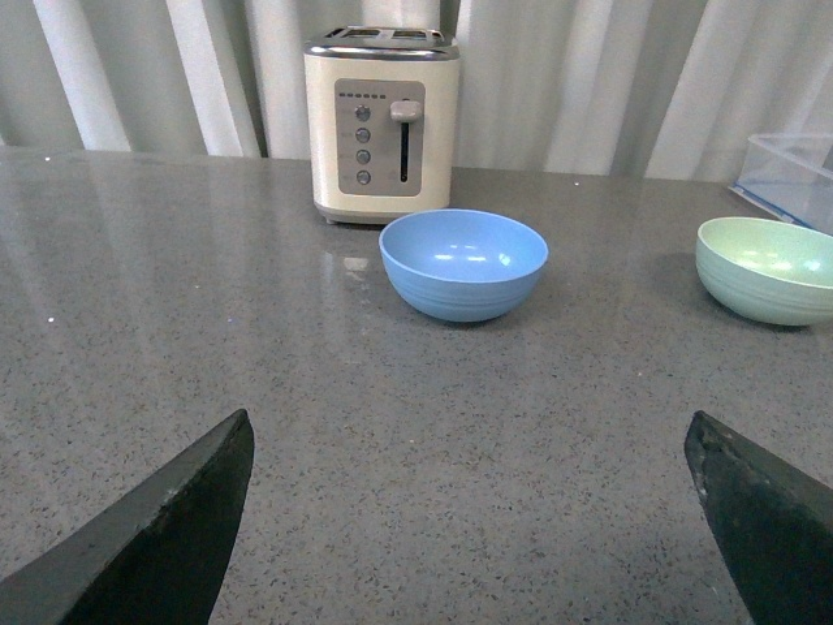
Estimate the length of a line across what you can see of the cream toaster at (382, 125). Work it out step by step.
Real size ≈ 14.4 cm
Opposite edges: (309, 125), (454, 125)
Apparent size = 454 - 309 = 145 px
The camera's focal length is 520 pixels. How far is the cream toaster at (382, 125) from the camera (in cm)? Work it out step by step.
Distance from the camera = focal length × real size / apparent size = 520 × 14.4 / 145 = 51.6 cm
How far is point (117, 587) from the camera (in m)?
0.061
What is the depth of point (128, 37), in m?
0.723
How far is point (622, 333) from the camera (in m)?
0.414
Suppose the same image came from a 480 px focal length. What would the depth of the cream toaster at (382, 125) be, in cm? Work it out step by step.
Distance from the camera = focal length × real size / apparent size = 480 × 14.4 / 145 = 47.7 cm
